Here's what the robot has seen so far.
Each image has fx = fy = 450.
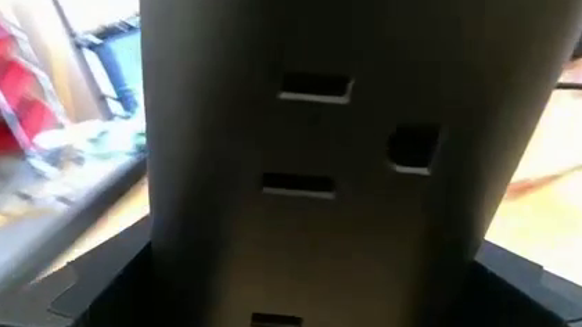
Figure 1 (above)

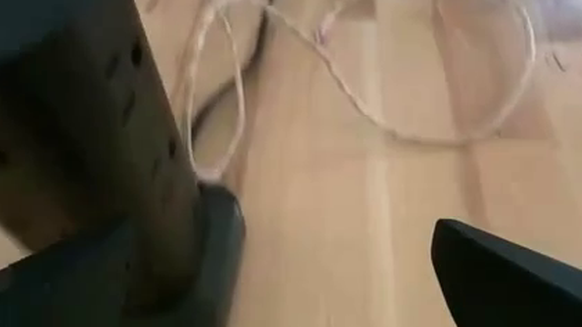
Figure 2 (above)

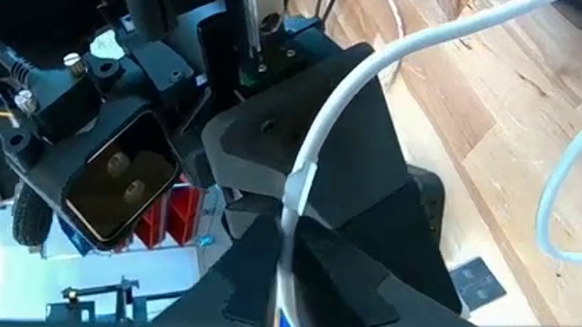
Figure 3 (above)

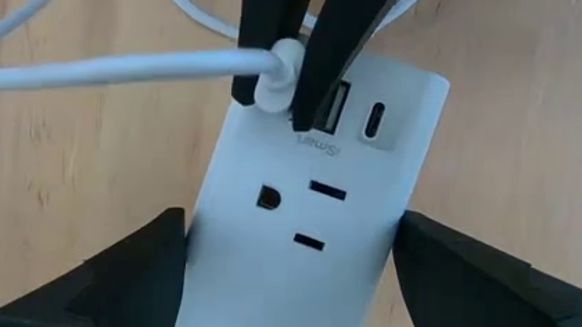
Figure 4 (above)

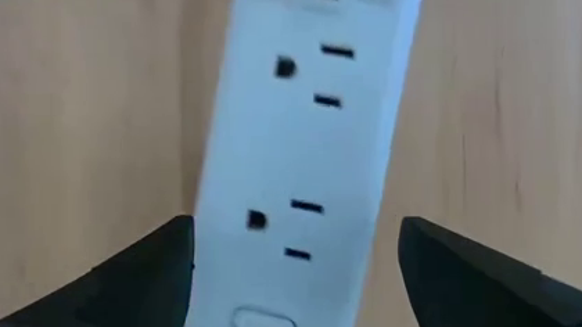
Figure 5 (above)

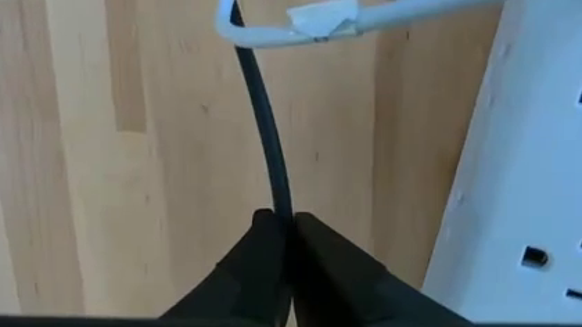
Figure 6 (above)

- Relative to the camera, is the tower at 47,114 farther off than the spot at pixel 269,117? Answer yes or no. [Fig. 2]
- No
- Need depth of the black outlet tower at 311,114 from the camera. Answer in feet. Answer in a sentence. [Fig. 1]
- It's roughly 0.2 feet from the lens.
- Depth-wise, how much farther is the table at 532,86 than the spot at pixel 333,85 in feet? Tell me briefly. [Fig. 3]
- 0.5 feet more distance.
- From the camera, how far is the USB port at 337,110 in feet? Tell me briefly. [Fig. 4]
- About 0.3 feet from the camera.
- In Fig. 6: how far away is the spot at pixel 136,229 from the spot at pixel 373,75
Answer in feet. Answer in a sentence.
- They're about 0.4 feet apart.
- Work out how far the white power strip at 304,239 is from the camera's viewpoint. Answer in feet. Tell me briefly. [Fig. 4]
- Looks like 0.3 feet.
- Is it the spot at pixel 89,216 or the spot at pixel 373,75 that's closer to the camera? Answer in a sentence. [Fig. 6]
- The spot at pixel 373,75 is in front.
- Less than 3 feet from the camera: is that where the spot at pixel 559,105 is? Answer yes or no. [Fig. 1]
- Yes
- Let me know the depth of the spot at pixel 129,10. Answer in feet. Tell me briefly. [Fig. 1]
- Maybe 11.5 feet.
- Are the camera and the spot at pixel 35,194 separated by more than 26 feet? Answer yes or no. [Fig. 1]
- No
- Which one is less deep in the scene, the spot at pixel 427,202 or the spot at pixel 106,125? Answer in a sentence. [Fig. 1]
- The spot at pixel 427,202 is closer to the camera.
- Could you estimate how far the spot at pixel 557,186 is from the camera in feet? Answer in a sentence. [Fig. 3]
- The depth is 0.9 feet.
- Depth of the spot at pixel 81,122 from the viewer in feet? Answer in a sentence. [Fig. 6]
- It's 0.6 feet away.
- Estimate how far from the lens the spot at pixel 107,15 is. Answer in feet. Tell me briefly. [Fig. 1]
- 11.5 feet or so.
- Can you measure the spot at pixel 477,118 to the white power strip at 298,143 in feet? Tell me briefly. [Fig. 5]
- ~0.3 feet
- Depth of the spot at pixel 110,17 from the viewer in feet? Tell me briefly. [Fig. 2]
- Roughly 0.3 feet.
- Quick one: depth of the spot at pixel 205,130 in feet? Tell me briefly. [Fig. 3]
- 0.4 feet or so.
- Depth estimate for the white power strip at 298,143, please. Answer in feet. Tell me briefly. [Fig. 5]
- About 0.4 feet from the camera.
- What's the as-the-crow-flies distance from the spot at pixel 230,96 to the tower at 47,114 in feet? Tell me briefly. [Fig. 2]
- Around 0.7 feet, point to point.
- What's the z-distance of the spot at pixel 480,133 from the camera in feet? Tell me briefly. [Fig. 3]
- Looks like 1.1 feet.
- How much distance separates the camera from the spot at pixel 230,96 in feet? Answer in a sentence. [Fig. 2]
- It's roughly 1.0 feet from the lens.
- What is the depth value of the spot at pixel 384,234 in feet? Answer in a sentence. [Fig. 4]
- The camera is 0.3 feet from the spot at pixel 384,234.
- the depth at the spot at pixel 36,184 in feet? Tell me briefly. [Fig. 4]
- 0.5 feet or so.
